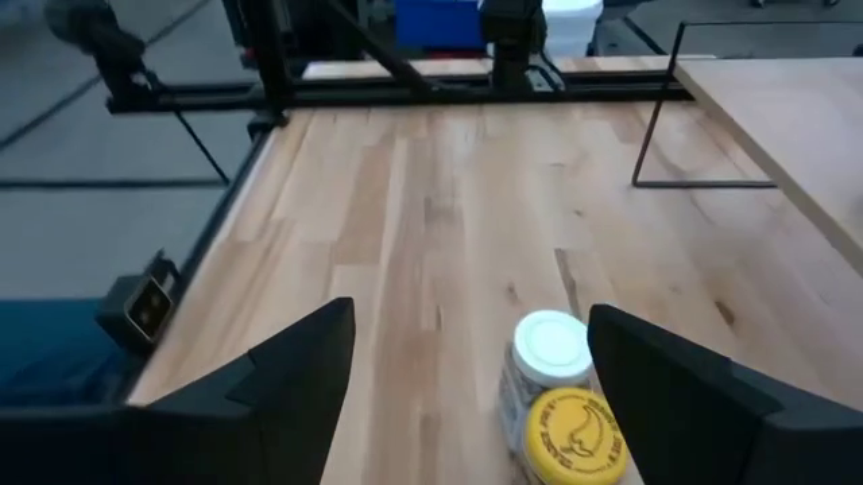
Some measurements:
Input: Is the horizontal gap from the lid at pixel (573, 438) to the left edge bigger than half the image width?
Output: yes
Input: If the photo is rotated 90 degrees clockwise, which ends up farther right: the jar at pixel (546, 357) or the lid at pixel (573, 438)?
Output: the jar
